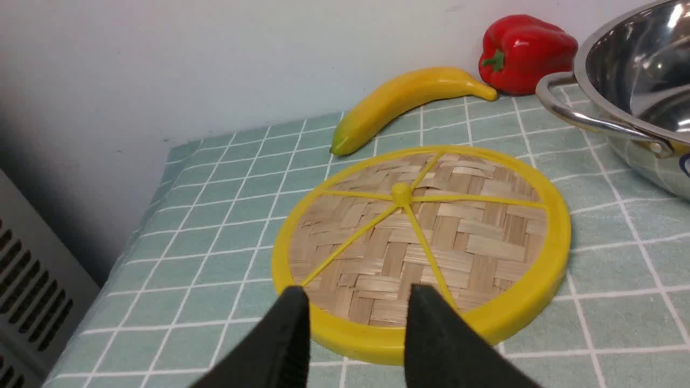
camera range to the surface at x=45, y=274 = 23 in
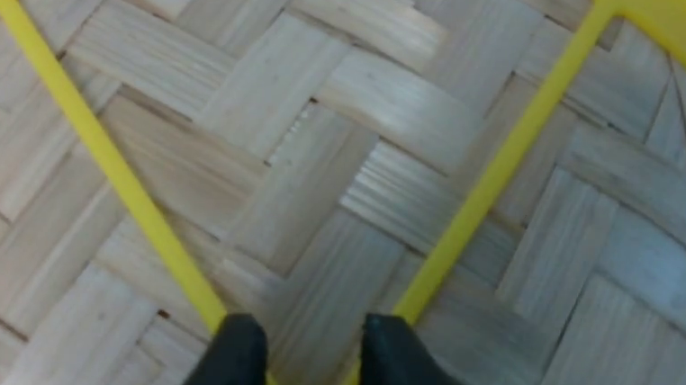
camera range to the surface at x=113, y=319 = 5 in
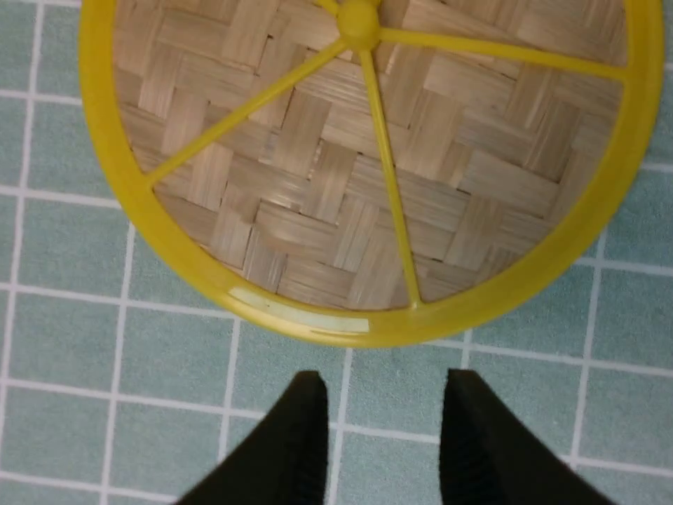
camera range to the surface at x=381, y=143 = 9 in
